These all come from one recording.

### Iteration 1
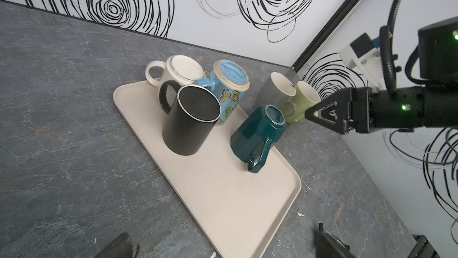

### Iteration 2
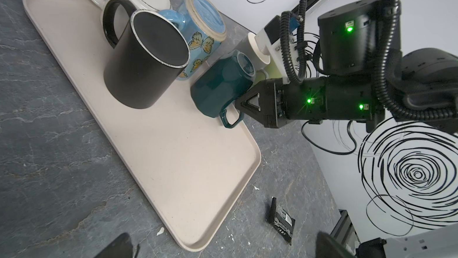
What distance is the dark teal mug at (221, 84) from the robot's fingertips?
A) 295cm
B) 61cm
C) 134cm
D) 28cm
D
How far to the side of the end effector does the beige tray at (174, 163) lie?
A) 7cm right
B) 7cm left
B

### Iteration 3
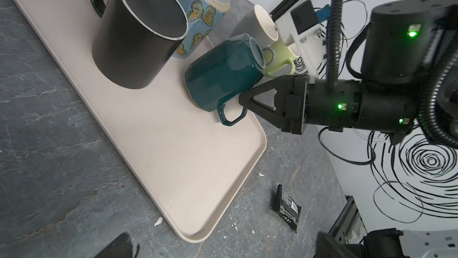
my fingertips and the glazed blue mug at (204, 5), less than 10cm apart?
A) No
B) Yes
A
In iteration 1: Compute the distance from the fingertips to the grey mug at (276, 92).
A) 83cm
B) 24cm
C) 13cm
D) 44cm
D
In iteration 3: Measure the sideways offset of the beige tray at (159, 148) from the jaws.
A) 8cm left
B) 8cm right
A
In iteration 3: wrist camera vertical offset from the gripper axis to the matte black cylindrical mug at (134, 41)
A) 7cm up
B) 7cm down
A
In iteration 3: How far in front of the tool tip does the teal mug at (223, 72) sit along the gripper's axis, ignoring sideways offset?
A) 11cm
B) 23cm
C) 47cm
B
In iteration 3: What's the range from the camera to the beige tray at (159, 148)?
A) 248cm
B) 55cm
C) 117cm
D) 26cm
D
